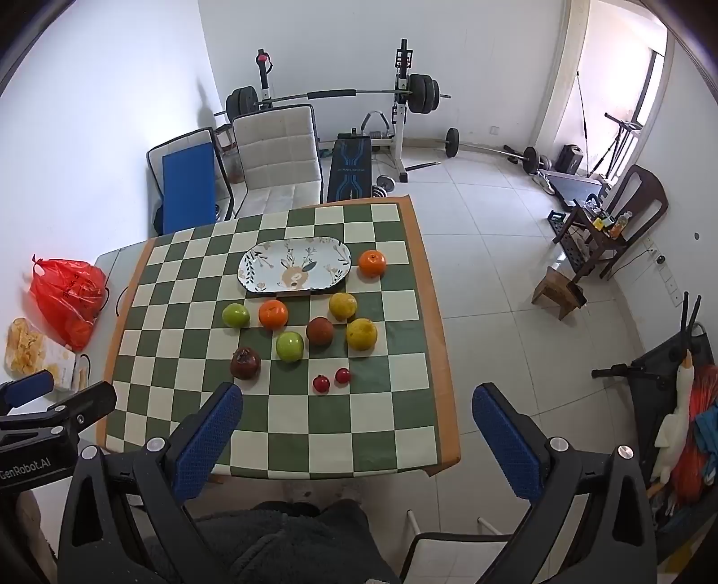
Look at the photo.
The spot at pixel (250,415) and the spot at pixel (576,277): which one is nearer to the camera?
the spot at pixel (250,415)
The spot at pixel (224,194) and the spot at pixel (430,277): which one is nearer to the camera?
the spot at pixel (430,277)
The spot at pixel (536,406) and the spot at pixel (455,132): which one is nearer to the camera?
the spot at pixel (536,406)
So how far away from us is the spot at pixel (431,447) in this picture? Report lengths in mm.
445 millimeters
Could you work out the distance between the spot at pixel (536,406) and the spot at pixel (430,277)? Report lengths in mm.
1043 millimeters
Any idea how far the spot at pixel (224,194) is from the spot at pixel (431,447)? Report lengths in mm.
1427 millimeters
